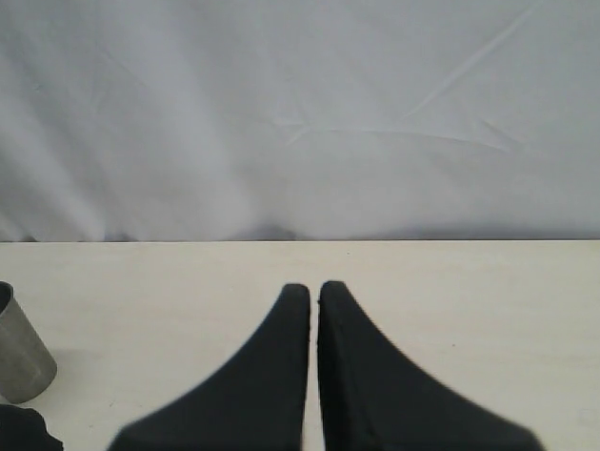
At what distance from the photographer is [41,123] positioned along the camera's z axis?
68.1 centimetres

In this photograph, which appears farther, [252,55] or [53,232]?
[53,232]

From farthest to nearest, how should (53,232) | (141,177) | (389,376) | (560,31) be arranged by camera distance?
(53,232)
(141,177)
(560,31)
(389,376)

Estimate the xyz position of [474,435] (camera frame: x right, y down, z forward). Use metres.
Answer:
(0.020, 0.024, 0.055)

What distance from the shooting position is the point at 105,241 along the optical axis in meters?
0.83

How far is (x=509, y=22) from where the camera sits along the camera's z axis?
1.515 ft

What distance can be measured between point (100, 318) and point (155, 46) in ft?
1.22

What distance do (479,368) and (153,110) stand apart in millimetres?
499

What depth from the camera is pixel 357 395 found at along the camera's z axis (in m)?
0.07

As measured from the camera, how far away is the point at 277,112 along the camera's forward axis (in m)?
0.59

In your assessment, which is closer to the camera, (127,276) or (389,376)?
(389,376)

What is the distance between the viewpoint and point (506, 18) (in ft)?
1.51

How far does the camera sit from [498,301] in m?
0.54

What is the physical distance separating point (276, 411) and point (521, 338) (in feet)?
1.65

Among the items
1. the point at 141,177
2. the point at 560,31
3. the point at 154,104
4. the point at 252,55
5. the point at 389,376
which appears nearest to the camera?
the point at 389,376

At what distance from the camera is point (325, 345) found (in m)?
0.10

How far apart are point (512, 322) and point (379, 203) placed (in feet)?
0.73

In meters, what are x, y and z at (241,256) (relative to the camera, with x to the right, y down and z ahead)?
(-0.087, 0.047, 0.702)

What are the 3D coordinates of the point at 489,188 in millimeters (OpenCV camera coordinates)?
(238, -47, 593)

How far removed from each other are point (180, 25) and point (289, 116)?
16.3cm

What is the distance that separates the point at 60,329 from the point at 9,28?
1.311ft

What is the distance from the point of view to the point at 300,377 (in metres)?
0.08

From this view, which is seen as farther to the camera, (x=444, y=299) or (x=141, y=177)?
(x=141, y=177)
